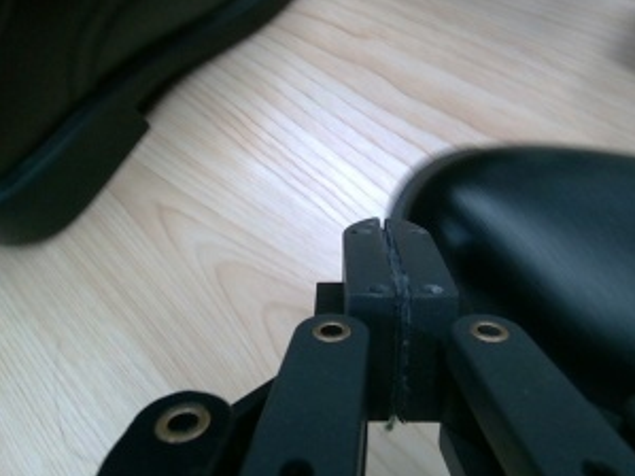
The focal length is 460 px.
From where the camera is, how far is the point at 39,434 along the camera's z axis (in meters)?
0.19

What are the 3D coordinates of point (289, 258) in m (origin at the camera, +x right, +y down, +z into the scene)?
(-0.011, 0.008, 0.189)

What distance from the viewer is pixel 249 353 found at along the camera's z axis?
7.01 inches

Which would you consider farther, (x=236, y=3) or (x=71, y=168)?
(x=236, y=3)

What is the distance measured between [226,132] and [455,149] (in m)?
0.11

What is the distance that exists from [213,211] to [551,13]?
177 mm

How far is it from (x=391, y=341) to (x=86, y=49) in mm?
183

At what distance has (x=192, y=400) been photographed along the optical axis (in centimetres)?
6.2

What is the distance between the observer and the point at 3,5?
16.5 centimetres

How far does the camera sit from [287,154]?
8.30 inches

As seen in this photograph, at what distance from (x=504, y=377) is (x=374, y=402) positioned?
0.091 feet

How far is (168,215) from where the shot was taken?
216 mm

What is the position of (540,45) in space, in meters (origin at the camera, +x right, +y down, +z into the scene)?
(0.098, -0.085, 0.196)

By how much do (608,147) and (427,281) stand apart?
134 mm

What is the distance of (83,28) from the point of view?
0.617 feet

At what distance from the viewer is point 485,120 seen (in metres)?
0.19

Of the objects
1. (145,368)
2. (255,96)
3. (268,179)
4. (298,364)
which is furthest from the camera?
(255,96)

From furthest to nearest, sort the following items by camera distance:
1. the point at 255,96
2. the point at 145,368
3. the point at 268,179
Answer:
1. the point at 255,96
2. the point at 268,179
3. the point at 145,368

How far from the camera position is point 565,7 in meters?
0.20

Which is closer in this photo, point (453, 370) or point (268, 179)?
point (453, 370)

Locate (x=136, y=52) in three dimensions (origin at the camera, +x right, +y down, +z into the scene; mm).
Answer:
(-82, -85, 215)

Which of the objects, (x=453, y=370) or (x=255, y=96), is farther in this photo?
(x=255, y=96)

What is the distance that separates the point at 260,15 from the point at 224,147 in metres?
0.08
